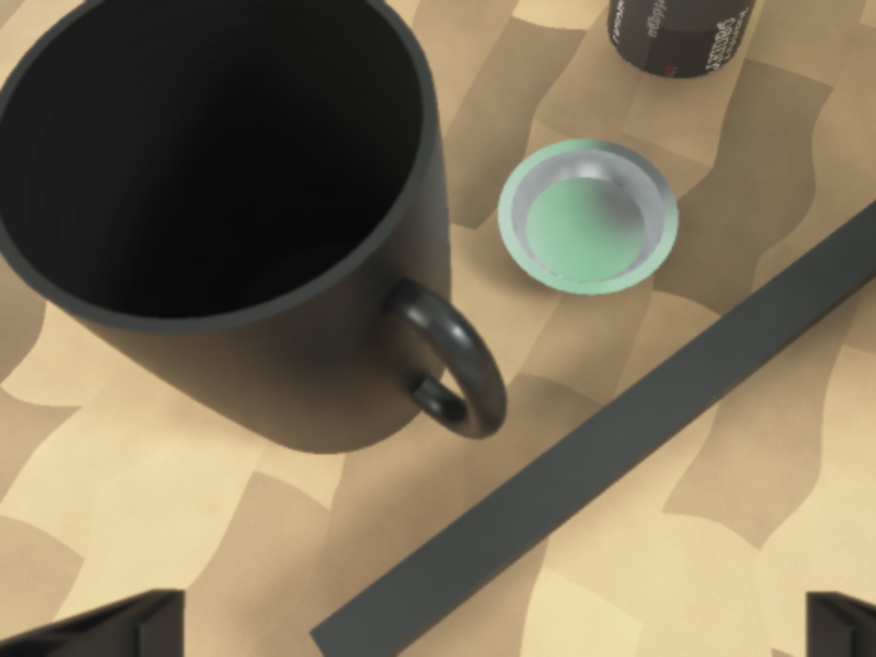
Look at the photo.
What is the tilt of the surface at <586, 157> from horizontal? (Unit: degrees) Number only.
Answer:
62
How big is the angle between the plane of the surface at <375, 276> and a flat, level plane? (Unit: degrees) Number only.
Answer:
89
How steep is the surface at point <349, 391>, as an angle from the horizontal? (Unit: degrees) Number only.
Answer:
87
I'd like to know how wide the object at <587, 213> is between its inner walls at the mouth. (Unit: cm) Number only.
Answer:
5.2
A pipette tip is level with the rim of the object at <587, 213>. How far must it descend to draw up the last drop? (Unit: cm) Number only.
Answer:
1.0
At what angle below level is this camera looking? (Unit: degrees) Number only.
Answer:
67
